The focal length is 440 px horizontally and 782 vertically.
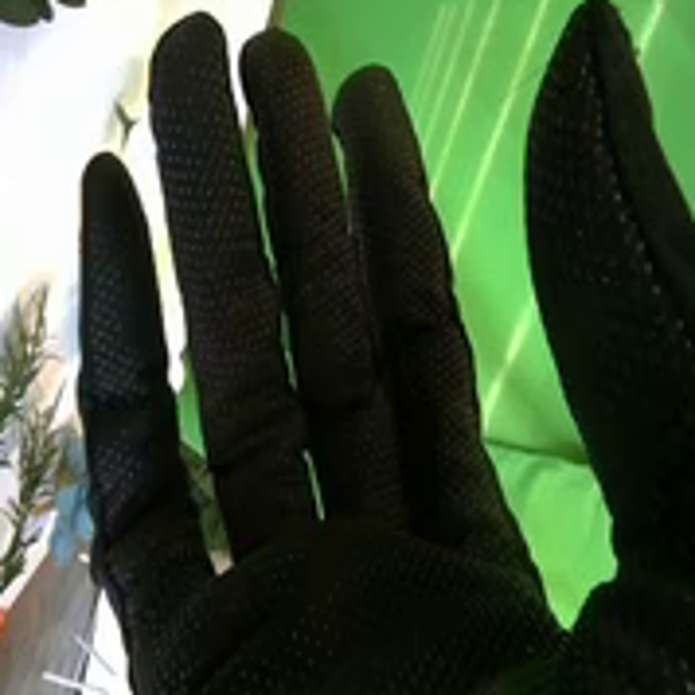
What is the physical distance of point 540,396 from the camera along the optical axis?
93.6cm

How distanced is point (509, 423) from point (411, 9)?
0.52m

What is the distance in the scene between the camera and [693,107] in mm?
789

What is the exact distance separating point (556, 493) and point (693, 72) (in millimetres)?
522

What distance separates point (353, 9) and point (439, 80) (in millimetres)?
178

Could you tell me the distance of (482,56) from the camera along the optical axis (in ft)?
2.67

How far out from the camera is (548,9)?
0.79 m

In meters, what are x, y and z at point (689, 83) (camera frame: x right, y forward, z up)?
(0.609, 0.784, 0.265)

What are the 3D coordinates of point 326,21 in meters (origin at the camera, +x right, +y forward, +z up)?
(-0.042, 0.844, 0.352)

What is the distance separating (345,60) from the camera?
0.85 metres

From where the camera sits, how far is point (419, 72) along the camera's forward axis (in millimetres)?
830

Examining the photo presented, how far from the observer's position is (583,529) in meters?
0.99

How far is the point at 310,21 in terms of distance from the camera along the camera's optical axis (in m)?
0.84

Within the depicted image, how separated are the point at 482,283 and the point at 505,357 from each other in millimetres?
106

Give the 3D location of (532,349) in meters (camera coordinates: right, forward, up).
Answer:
(0.385, 0.918, -0.002)

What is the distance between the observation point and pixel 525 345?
3.011ft

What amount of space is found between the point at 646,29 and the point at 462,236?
36.8cm
